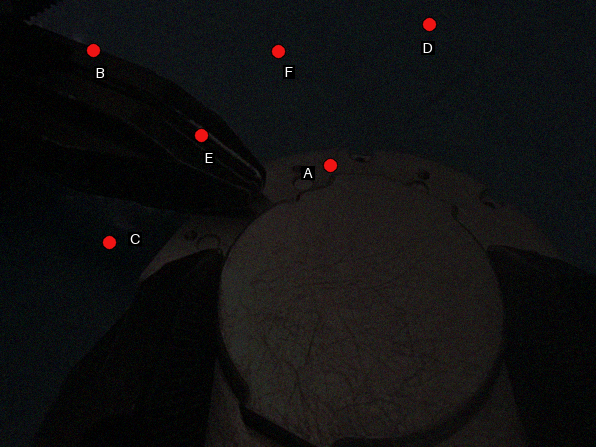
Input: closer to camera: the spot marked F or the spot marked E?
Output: spot marked E
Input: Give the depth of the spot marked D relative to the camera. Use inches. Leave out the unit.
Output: 9
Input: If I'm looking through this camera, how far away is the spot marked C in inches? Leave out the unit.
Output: 6
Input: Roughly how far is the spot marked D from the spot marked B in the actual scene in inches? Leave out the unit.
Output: 6
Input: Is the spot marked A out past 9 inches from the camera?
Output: no
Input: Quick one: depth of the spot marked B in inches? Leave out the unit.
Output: 5
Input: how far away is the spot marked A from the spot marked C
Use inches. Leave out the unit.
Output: 3
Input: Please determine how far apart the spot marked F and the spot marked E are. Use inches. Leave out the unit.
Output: 5
